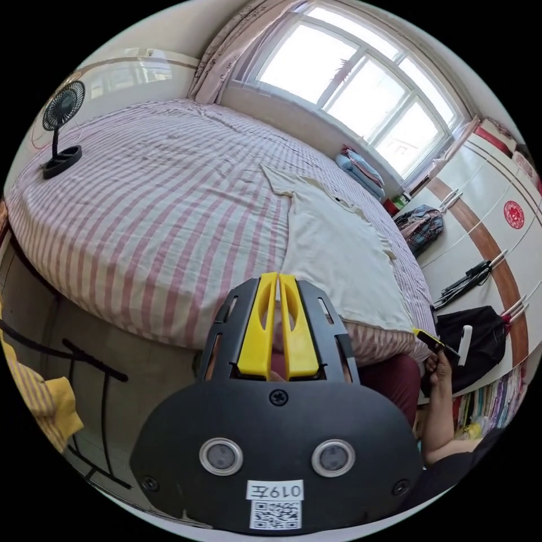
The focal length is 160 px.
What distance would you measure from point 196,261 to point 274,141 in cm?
148.3

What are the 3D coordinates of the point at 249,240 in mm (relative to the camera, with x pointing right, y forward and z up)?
(-63, 412, 90)

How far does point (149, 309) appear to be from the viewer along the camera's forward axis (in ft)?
0.832

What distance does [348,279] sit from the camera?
50.0 centimetres

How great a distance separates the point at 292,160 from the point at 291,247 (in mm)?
998

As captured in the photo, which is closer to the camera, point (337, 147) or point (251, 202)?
point (251, 202)

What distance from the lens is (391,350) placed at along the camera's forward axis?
504mm

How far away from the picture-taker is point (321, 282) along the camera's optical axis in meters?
0.433

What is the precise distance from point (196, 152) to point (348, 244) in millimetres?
797

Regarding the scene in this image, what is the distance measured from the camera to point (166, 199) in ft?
1.146

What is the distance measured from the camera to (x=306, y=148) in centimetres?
159.3

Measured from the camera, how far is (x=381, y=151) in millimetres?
2091

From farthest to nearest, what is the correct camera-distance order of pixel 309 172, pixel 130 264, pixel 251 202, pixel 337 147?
pixel 337 147
pixel 309 172
pixel 251 202
pixel 130 264

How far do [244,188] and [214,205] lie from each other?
179mm

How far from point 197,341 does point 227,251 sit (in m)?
0.216

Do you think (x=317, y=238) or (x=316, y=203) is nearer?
(x=317, y=238)

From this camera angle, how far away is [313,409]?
4.2cm

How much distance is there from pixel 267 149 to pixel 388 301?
1213 millimetres

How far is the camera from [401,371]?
450 mm

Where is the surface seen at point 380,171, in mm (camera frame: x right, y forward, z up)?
(1988, 2168, 1887)

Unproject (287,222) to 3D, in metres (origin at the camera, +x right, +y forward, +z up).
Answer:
(0.051, 0.537, 0.182)

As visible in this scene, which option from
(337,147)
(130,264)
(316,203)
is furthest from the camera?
(337,147)
